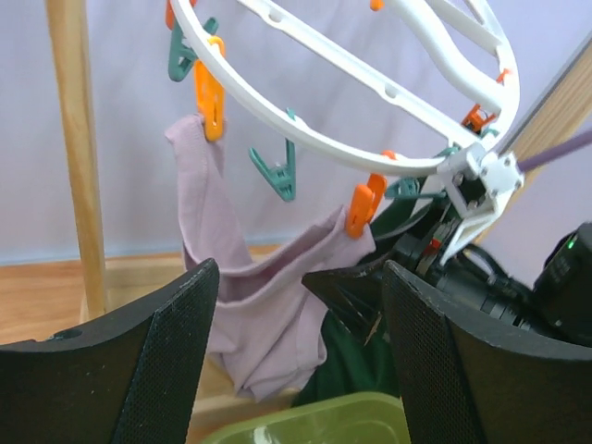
How far into the scene is the spot at 397,148, counting from the camera?
Answer:
Approx. 69.5 centimetres.
For the spot at 497,215 and the spot at 66,242, which is farther from the camera?
Answer:
The spot at 66,242.
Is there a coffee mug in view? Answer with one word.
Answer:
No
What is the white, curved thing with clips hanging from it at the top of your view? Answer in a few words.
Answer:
A hanging drying rack
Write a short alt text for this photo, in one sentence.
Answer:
A lilac-grey piece of fabric hangs from a white drying rack in front of a robot gripper.
Work out how far the lilac-grey sock located at 250,306 is from the camera's viewpoint.
Answer:
Approx. 34.2 centimetres.
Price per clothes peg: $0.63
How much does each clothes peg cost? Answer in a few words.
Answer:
$0.63
